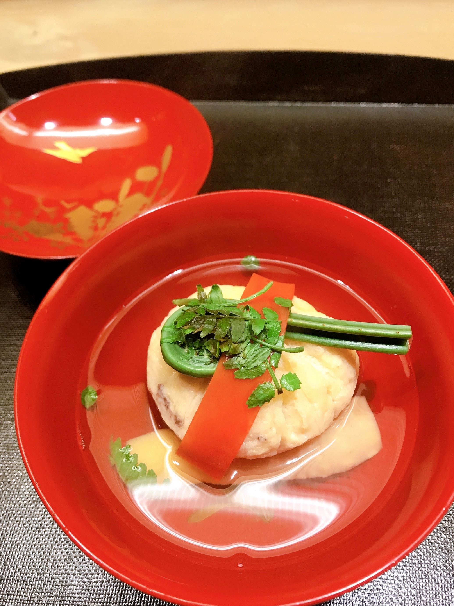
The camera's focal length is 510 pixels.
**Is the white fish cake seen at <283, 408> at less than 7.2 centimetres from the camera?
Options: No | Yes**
No

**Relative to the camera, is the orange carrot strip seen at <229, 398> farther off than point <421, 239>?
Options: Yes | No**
No

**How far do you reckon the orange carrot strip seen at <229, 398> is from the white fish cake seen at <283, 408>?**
1.7 centimetres

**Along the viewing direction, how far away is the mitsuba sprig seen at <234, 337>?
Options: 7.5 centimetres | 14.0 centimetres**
14.0 centimetres

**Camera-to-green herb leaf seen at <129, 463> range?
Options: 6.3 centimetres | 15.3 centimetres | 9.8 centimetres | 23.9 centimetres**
15.3 centimetres

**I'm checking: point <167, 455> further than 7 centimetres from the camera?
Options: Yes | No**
Yes

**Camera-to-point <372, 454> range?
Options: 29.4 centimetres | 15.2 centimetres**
15.2 centimetres

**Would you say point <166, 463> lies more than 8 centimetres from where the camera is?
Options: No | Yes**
Yes

